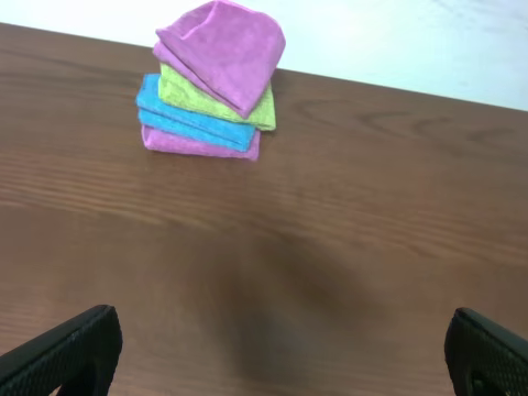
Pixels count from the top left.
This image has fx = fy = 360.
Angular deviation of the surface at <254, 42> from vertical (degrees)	61
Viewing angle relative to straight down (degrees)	37
